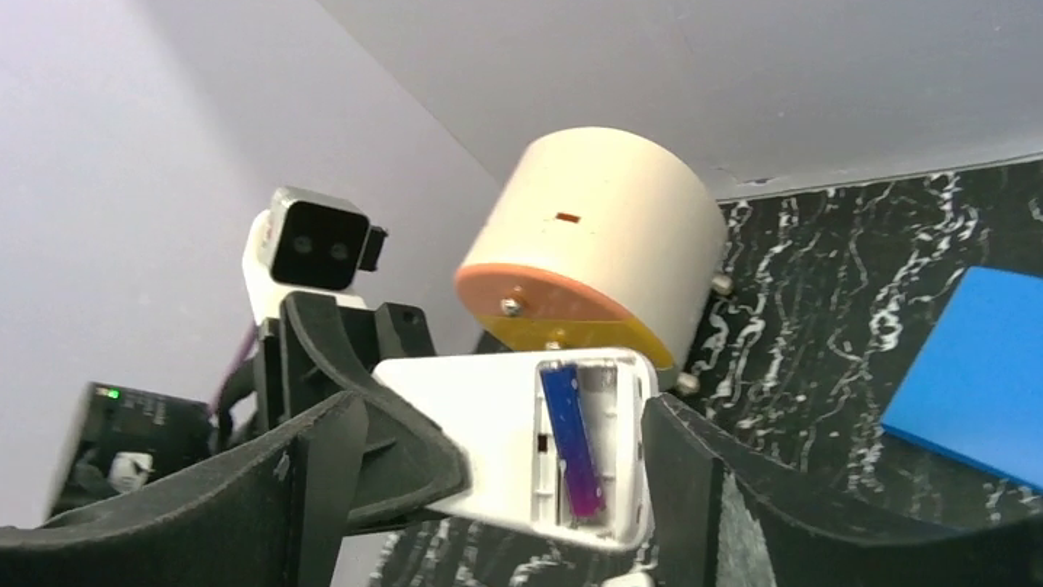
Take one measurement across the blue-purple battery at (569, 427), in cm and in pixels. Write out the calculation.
Actual size ≈ 4.2 cm
Endpoints: (558, 365), (587, 518)
Apparent size = √((587 − 558)² + (518 − 365)²) = 156 px
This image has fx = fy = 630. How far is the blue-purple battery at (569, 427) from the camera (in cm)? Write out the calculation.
Distance from the camera = focal length × actual size ÷ apparent size = 630 × 4.2 ÷ 156 = 17.0 cm
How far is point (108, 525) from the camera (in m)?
0.072
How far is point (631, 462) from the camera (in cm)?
16.4
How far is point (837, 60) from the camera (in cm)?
59.3
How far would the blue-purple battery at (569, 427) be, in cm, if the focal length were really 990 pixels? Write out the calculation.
Distance from the camera = focal length × actual size ÷ apparent size = 990 × 4.2 ÷ 156 = 26.7 cm
